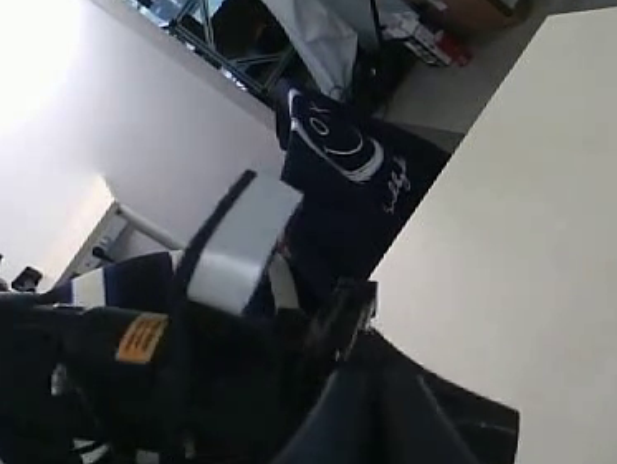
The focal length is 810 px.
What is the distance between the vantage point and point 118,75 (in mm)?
2962

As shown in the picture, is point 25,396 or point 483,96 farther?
point 483,96

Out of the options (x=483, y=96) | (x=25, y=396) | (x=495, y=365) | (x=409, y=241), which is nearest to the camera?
(x=25, y=396)

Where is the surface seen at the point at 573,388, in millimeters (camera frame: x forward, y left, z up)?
(586, -192, -114)

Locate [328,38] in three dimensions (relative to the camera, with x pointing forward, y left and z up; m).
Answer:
(3.109, -0.077, 0.738)

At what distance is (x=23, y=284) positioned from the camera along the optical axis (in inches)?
107.08

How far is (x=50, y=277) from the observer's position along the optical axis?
8.826 feet

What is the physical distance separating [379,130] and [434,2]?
1.41 m

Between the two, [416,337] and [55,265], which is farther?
[55,265]

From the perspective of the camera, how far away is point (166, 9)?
3315 millimetres

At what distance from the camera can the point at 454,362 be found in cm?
71.6

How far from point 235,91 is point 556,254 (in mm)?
2613

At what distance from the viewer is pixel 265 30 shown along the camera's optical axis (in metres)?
3.74

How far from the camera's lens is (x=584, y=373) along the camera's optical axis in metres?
0.58

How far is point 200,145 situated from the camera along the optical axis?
309.1 centimetres

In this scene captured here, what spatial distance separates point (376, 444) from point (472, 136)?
0.86 meters

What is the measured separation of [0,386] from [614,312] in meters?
0.42

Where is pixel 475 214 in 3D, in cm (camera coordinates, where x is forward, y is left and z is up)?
(82.6, -17.1, 1.8)

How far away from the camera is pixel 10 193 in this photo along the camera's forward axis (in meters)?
2.79

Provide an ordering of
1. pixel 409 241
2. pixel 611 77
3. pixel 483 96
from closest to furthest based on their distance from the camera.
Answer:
1. pixel 611 77
2. pixel 409 241
3. pixel 483 96

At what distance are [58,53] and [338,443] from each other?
2977mm

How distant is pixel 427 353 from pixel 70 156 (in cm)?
234.7

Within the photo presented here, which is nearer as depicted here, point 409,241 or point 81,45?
point 409,241
